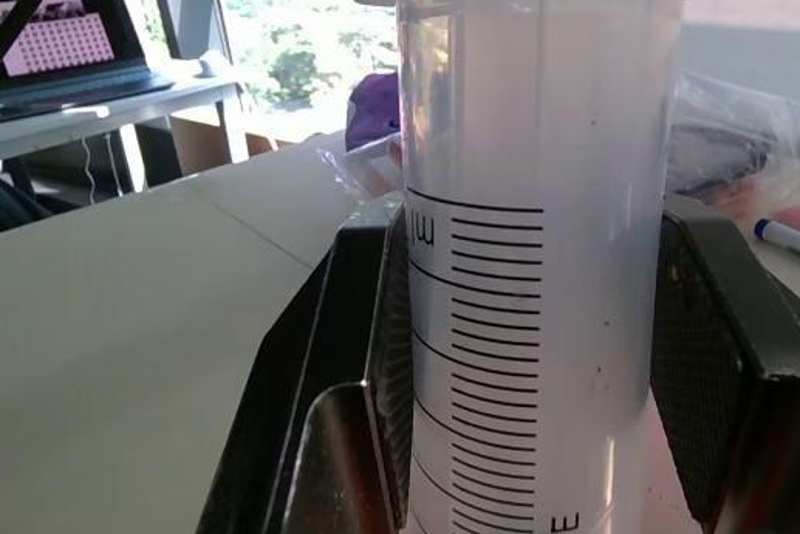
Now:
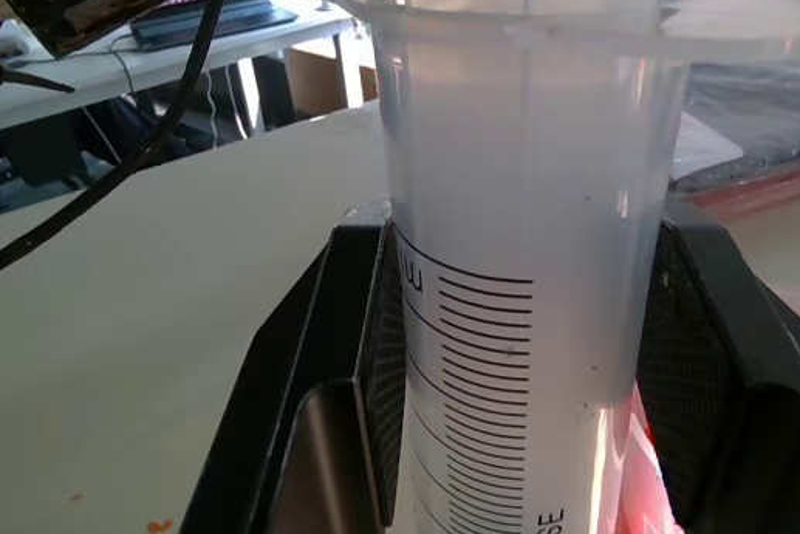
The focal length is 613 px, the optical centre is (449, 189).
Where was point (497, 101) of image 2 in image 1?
moved
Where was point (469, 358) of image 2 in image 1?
moved
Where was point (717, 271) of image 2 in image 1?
on the gripper
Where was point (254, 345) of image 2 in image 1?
on the gripper
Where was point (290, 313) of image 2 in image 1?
on the gripper
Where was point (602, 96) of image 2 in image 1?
moved
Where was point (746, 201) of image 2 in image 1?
hidden
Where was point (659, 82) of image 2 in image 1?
moved
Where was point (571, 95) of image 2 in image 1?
moved
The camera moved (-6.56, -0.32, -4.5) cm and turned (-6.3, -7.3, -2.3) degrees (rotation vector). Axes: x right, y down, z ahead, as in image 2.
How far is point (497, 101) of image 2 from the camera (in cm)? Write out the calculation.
Same point in image 1: it moved, so can't triangulate
Depth by eye ≈ 6.5 cm
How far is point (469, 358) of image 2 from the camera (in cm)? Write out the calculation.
Same point in image 1: it moved, so can't triangulate
Depth by eye ≈ 7.8 cm
